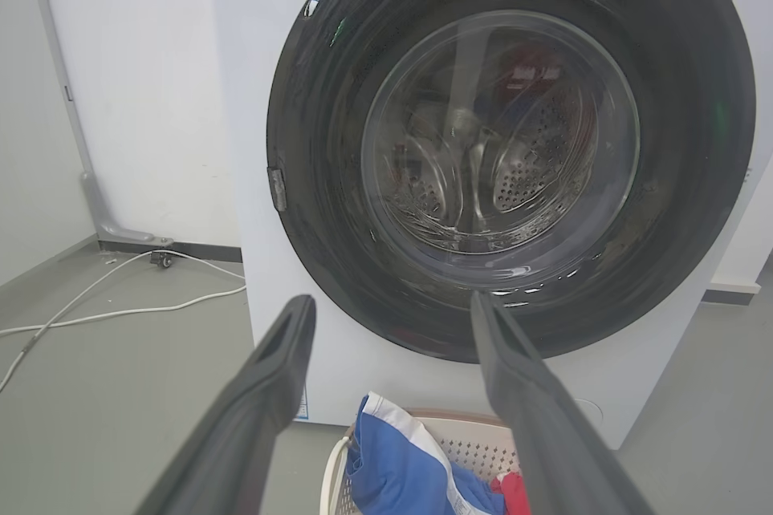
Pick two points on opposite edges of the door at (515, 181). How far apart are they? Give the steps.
Physical span: about 48.7 cm
Opposite edges: (270, 181), (742, 181)
Span in the image = 742 - 270 = 472 px
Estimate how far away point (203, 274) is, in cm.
112.2
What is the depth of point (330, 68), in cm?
37.9
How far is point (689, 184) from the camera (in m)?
0.399
